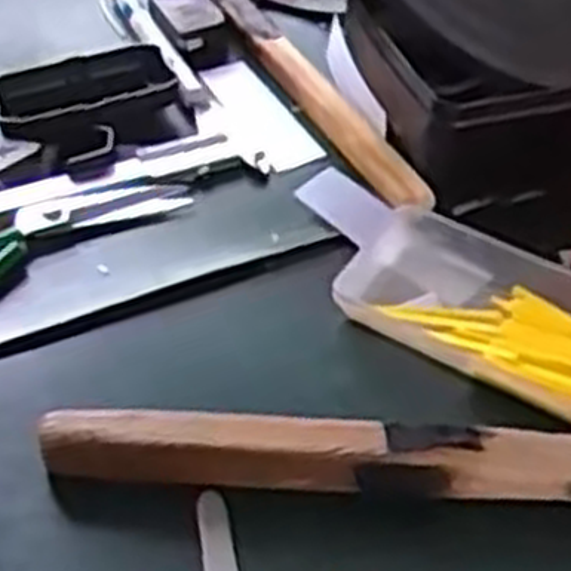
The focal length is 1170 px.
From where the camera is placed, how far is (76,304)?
59.7cm

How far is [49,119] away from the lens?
0.676 m

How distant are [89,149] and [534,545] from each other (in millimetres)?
321

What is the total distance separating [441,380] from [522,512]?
7.5 centimetres

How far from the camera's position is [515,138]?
658 mm

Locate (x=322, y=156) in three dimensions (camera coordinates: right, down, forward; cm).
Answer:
(2.2, -7.5, 68.3)

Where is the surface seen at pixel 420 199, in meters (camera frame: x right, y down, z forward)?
(0.072, -0.047, 0.636)

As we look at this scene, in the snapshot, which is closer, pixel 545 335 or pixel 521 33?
pixel 545 335

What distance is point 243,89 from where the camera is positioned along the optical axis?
0.735m

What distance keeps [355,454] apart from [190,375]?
4.12 inches

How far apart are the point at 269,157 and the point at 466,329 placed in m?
0.164

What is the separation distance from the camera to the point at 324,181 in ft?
2.170

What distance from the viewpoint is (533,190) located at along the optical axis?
2.202 feet

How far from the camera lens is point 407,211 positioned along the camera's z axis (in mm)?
634

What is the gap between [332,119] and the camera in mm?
697

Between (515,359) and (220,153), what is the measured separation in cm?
21.2

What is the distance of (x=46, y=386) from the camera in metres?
0.569

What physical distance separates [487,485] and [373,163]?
0.207 metres

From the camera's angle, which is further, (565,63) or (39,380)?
(565,63)

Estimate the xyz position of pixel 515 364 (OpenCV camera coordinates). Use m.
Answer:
(0.108, 0.036, 0.572)
